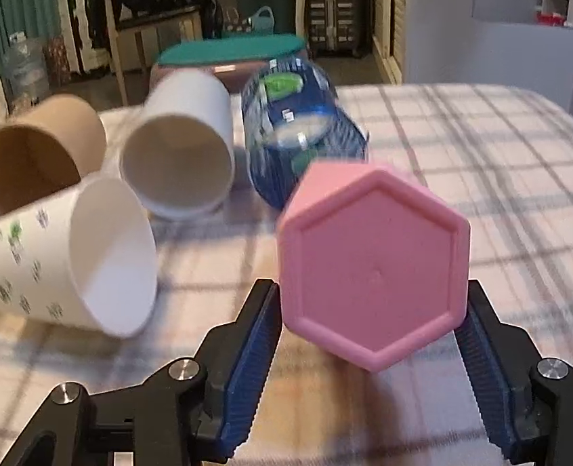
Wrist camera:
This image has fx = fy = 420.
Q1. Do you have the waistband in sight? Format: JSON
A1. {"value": false}

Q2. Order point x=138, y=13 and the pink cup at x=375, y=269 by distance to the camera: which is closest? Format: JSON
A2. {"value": "pink cup at x=375, y=269"}

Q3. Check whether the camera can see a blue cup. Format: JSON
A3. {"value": true}

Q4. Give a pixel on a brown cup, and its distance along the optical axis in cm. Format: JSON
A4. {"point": [36, 152], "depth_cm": 28.6}

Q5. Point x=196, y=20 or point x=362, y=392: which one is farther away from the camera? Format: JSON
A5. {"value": "point x=196, y=20"}

